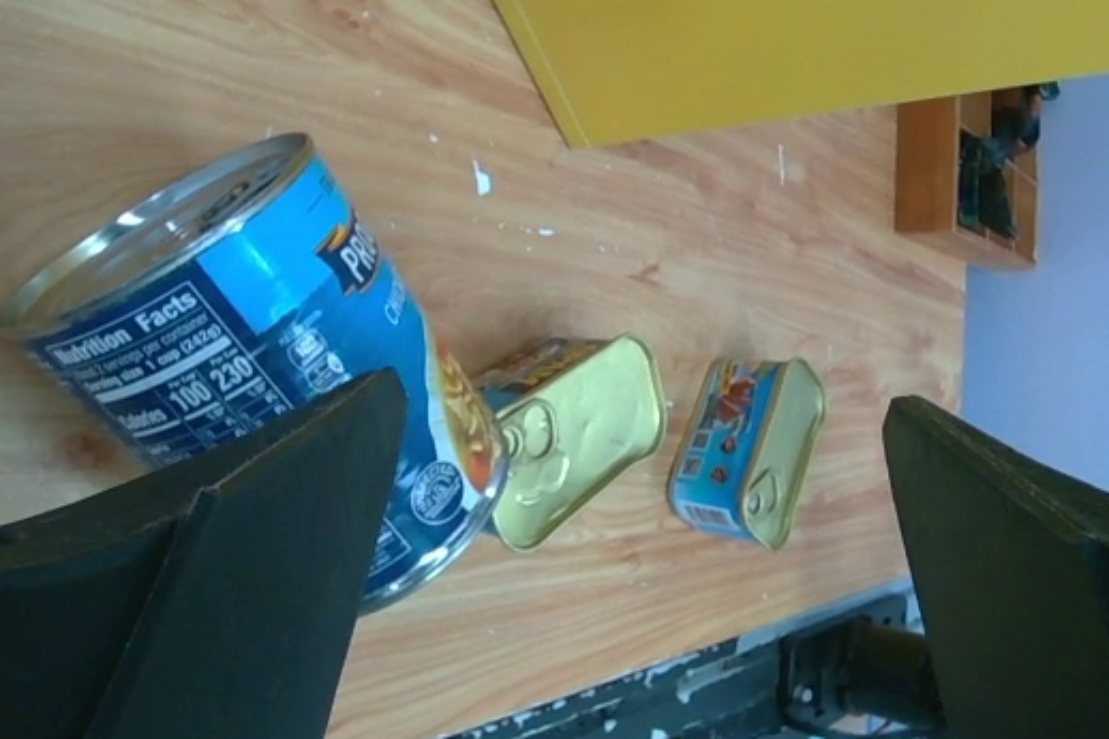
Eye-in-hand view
What width must the gripper clear to close on the can at [743, 457]?
Answer: About 7.0 centimetres, judging by the image.
Quick one: depth of the can at [743, 457]?
Answer: I'd estimate 42.9 centimetres.
Any idea how far the can at [743, 457] is from the labelled tin at [576, 403]?
Answer: Around 13.6 centimetres, point to point.
What's the distance from my viewpoint to the labelled tin at [576, 403]?
Answer: It's roughly 32.4 centimetres from the lens.
